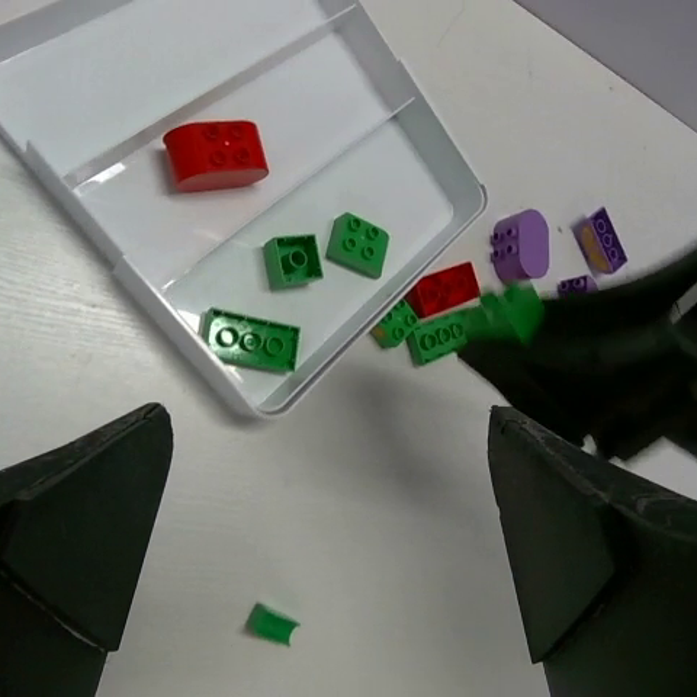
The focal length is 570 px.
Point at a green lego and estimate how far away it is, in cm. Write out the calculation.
Pixel: (356, 247)
Edges: (331, 232), (384, 256)
Size in the image = sqrt((384 - 331)^2 + (256 - 232)^2) = 58 px
True size: about 4.4 cm
Depth = focal length * true size / size in the image = 570 * 4.4 / 58 = 43.2 cm
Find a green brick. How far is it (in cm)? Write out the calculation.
Pixel: (292, 257)
Edges: (266, 265), (319, 256)
Size in the image = sqrt((319 - 266)^2 + (265 - 256)^2) = 54 px
True size: about 3.9 cm
Depth = focal length * true size / size in the image = 570 * 3.9 / 54 = 41.2 cm
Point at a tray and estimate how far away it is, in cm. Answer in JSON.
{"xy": [83, 80], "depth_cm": 35.2}
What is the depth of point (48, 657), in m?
0.090
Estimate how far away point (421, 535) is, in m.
0.455
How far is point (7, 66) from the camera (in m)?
0.331
